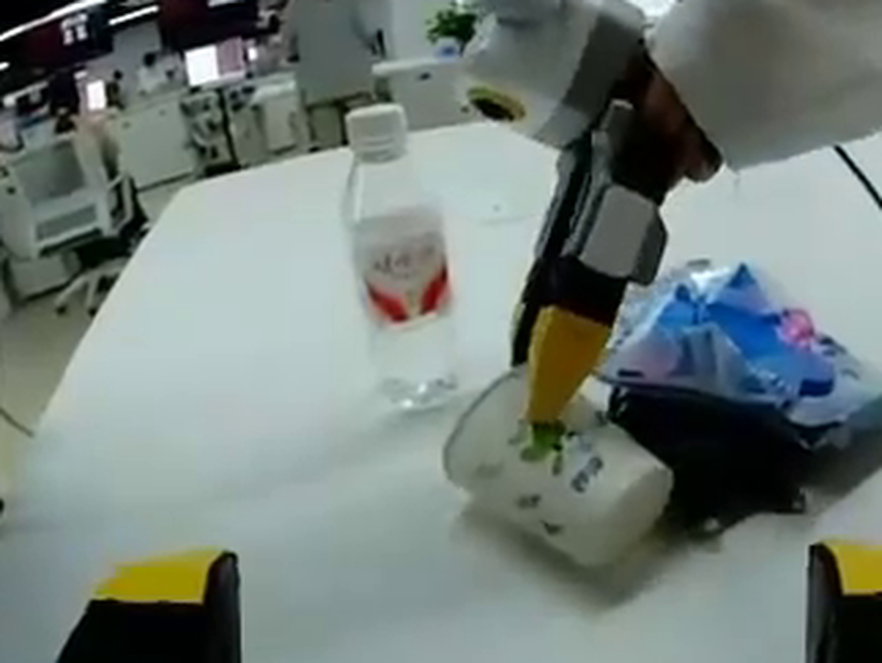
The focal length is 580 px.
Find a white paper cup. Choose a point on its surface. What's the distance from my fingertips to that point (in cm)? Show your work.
Where the fingertips would meet: at (510, 524), depth ≈ 12.4 cm
White paper cup: at (587, 497), depth ≈ 22.0 cm
Ahead = object depth − fingertip depth = 22.0 − 12.4 = 9.6 cm
Right of the fingertips ≈ 2.8 cm
Down from the fingertips ≈ 2.7 cm
Total distance = √(ahead² + right² + down²) = √(9.6² + 2.8² + 2.7²) = 10.4 cm
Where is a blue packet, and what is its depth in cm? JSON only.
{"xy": [708, 332], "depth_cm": 26.8}
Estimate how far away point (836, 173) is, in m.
0.731
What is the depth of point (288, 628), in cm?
21.5
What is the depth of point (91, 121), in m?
2.313
